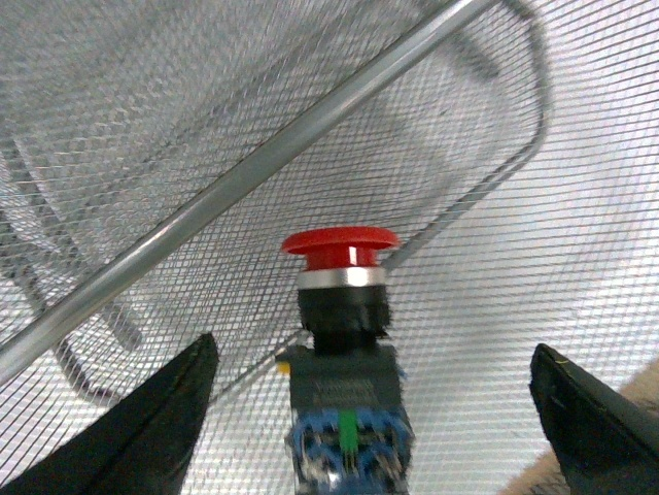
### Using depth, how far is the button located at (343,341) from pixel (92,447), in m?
approx 0.055 m

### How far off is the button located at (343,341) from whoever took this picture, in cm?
10.0 cm, roughly.

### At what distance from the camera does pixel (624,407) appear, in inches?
It's about 3.0 in away.

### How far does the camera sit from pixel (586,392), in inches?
Somewhere near 3.2 in.

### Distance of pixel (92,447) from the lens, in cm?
Maybe 6.5 cm.

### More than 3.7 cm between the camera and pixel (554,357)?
Yes

